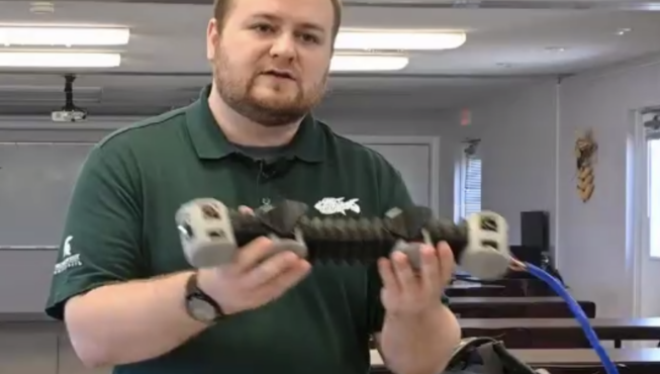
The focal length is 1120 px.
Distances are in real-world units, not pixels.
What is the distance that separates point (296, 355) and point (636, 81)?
9.41 m

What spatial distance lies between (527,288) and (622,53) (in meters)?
2.18

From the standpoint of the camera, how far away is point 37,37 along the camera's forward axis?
843 centimetres

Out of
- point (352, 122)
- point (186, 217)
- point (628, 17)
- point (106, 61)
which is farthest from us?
point (352, 122)

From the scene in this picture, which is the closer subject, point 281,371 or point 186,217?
point 186,217

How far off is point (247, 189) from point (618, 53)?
8767 millimetres

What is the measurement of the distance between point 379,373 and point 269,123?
2508 mm

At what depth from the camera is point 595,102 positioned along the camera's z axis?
11.1 m

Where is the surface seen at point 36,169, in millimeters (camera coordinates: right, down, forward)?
(-3735, -234, 13959)

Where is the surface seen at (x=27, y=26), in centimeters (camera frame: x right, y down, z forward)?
(-221, -118, 804)

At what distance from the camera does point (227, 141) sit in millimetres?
1673

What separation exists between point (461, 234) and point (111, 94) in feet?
39.3

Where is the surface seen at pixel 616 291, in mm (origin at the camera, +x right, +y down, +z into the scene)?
(2615, 977, 10680)

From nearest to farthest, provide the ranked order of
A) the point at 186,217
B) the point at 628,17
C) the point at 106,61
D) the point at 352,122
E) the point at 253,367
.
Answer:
the point at 186,217 < the point at 253,367 < the point at 628,17 < the point at 106,61 < the point at 352,122

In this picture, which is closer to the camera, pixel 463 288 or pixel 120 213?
pixel 120 213

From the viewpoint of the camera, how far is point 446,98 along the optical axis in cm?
1367

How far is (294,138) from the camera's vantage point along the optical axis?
66.7 inches

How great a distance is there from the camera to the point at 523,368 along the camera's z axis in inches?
103

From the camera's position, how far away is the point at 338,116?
14.9 metres

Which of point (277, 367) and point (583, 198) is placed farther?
point (583, 198)

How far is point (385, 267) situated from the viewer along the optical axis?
1.29 m

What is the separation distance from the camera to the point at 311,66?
1565 millimetres

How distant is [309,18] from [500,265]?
0.48 meters
